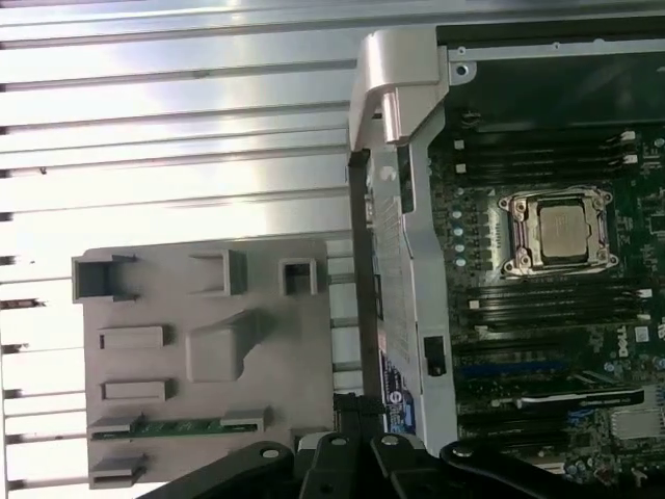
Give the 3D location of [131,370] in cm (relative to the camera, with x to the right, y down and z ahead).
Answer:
(-17.4, 10.0, 35.7)

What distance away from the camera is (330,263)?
1.223 feet

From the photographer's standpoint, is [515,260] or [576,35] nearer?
[576,35]

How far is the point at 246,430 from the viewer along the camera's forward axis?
339 mm

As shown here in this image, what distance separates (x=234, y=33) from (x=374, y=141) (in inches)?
7.38

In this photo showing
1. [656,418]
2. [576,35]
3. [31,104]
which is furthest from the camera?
[31,104]

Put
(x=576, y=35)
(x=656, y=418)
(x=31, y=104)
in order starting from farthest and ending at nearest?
(x=31, y=104)
(x=656, y=418)
(x=576, y=35)

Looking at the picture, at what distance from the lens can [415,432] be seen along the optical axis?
222 mm

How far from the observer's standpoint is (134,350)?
35.8 cm

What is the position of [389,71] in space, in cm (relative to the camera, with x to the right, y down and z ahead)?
(3.0, -9.5, 21.1)

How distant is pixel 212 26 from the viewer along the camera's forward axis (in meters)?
0.377

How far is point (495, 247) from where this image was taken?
1.175 feet

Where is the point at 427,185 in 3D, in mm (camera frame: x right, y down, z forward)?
(52, -38, 223)

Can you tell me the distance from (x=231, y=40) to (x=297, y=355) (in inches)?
11.55

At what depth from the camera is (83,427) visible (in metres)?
0.363

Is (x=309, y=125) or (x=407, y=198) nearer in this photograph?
(x=407, y=198)

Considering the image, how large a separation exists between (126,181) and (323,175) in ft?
0.588

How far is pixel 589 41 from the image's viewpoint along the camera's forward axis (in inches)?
8.41

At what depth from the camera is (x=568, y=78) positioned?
254mm

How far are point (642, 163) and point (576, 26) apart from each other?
0.716ft

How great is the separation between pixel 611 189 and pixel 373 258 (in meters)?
0.223

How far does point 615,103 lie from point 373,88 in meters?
0.225
